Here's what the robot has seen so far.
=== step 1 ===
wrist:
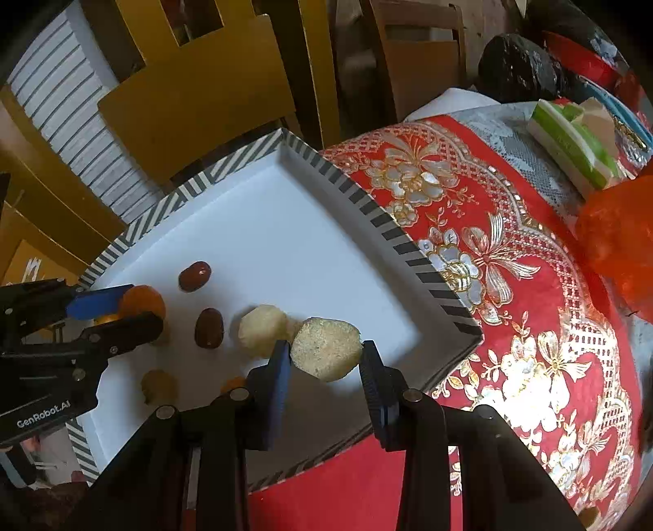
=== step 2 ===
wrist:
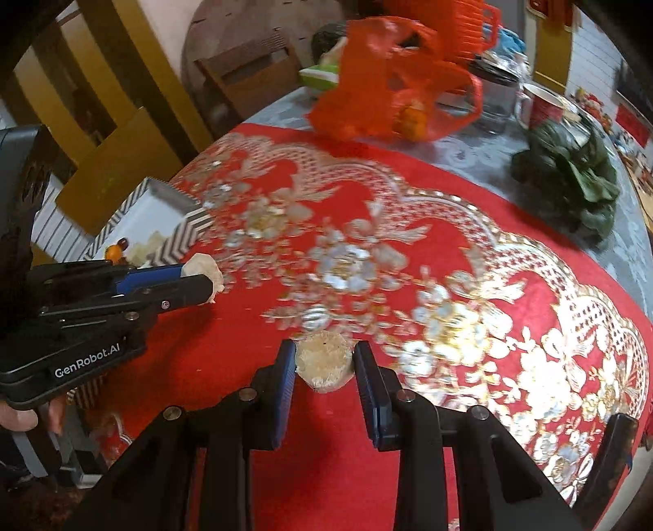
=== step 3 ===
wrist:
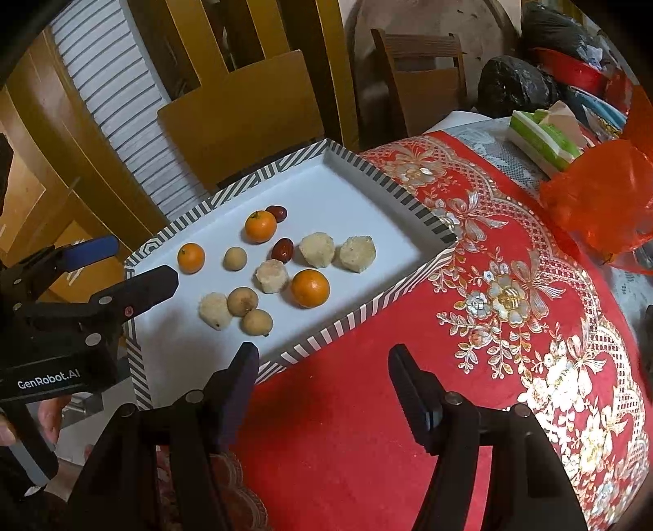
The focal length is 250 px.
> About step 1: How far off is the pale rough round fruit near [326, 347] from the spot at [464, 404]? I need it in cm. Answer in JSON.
{"answer_cm": 10.3}
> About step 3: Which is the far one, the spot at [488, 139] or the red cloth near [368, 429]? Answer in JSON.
{"answer": "spot at [488, 139]"}
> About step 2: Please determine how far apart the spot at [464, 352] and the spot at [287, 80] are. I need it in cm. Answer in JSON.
{"answer_cm": 101.9}
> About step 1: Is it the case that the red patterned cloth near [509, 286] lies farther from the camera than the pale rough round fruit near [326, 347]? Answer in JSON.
{"answer": true}
